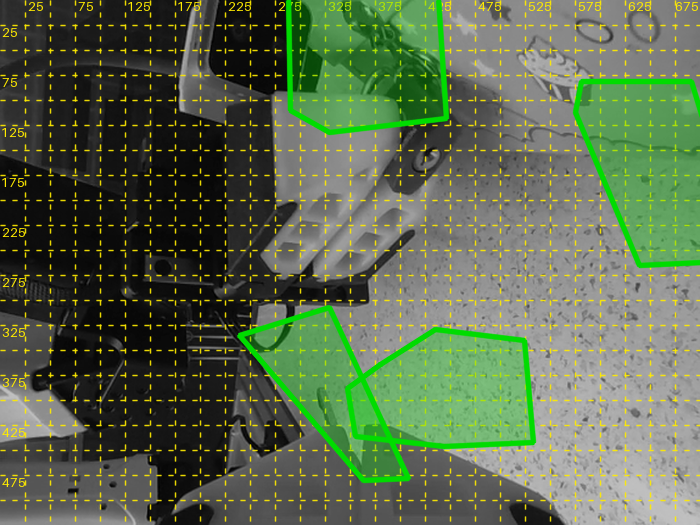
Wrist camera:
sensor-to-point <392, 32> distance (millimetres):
133
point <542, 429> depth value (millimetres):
218
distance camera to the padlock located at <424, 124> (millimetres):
124
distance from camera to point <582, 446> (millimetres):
198
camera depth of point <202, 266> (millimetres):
175
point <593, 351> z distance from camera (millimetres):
198
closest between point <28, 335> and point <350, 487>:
point <350, 487>
